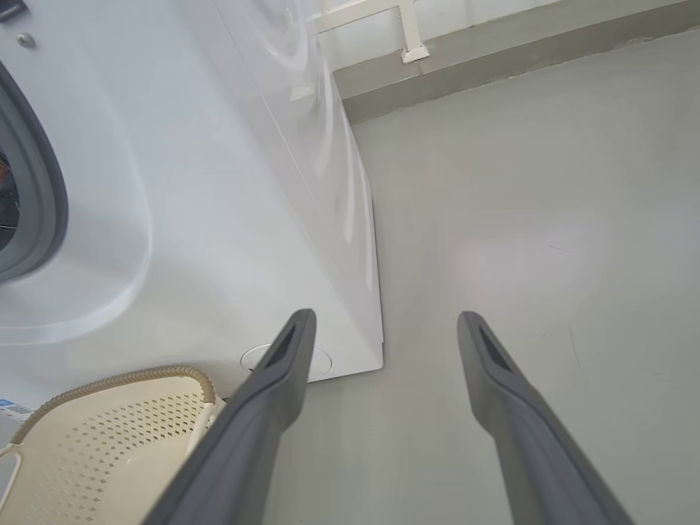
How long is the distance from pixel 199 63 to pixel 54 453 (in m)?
0.50

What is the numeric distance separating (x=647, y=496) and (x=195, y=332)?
433mm

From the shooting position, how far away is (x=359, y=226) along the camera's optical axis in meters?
0.48

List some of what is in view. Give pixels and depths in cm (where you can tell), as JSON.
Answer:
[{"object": "white wall", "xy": [483, 9]}, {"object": "blue-grey gasket", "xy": [33, 168], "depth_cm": 24.9}]

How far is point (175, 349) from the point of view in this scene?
1.259ft

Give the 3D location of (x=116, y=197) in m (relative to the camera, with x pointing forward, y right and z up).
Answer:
(0.267, -0.168, 0.047)

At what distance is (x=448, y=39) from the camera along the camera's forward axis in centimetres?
93.1

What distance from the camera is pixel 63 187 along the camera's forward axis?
0.27 meters

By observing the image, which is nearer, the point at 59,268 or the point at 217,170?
the point at 217,170

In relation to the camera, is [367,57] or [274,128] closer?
[274,128]

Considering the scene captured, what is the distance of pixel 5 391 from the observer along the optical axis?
17.97 inches

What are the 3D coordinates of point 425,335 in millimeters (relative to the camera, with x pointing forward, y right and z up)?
(454, 100, -96)

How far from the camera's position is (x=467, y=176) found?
0.65m

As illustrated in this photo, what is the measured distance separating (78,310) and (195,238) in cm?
18.3

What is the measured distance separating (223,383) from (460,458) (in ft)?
0.92

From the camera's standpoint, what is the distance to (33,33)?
7.54 inches

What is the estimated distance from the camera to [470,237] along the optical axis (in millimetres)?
541

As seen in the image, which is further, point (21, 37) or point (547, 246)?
point (547, 246)
